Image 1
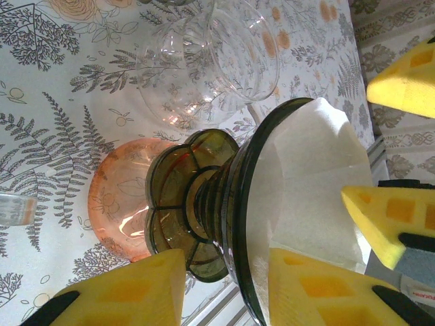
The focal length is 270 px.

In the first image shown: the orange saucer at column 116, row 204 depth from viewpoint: 221 millimeters.
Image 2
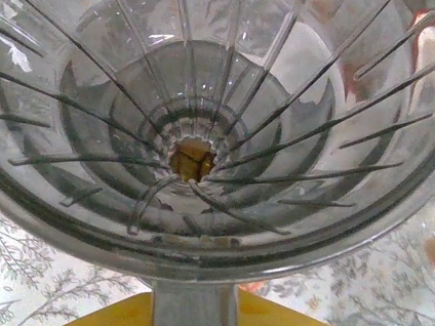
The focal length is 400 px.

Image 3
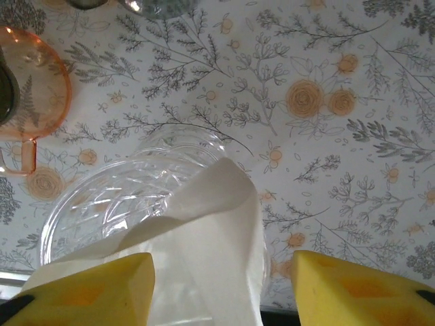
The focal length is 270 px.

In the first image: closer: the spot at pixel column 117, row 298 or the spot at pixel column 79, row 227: The spot at pixel column 117, row 298.
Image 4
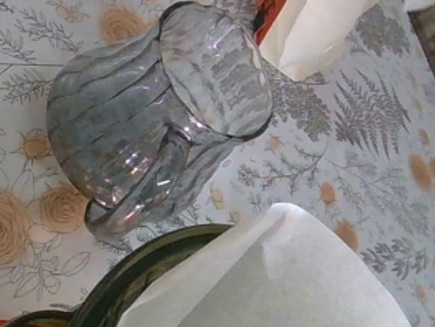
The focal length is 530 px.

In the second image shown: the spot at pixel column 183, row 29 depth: 132 millimeters.
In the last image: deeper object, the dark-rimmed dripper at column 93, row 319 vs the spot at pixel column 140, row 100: The spot at pixel column 140, row 100.
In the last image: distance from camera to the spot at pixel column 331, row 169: 481 millimeters.
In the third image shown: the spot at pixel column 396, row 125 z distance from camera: 287 millimeters.
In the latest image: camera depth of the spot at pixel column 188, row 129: 247 millimeters.
